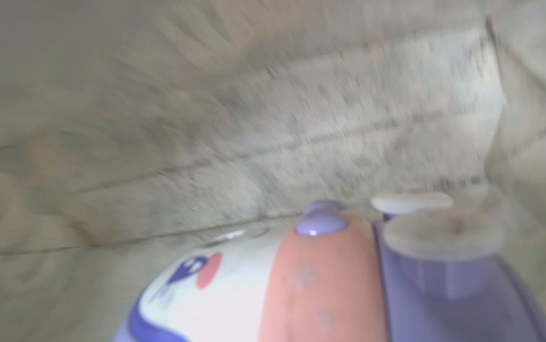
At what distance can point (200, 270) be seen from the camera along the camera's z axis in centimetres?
7.5

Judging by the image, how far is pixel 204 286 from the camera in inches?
2.75

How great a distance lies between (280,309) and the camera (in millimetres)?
57

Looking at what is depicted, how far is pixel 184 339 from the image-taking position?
0.207ft

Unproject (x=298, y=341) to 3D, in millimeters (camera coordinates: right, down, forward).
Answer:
(5, 29, 52)

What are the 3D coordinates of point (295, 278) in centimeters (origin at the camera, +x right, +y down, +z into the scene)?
(0.5, 2.2, 6.1)

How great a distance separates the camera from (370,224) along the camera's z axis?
74mm

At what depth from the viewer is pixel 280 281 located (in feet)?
0.204

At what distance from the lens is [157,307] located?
7.1 centimetres

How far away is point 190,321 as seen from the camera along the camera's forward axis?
6.5cm

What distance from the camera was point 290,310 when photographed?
5.6 cm

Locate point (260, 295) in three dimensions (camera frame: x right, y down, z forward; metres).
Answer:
(-0.003, 0.025, 0.062)
